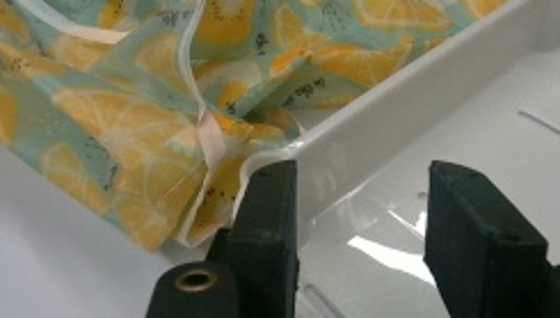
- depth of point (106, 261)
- 186 mm
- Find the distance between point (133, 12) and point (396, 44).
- 138 mm
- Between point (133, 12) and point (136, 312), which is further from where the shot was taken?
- point (133, 12)
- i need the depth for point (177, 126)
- 164 mm
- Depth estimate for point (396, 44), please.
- 208 mm
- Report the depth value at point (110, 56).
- 198 mm
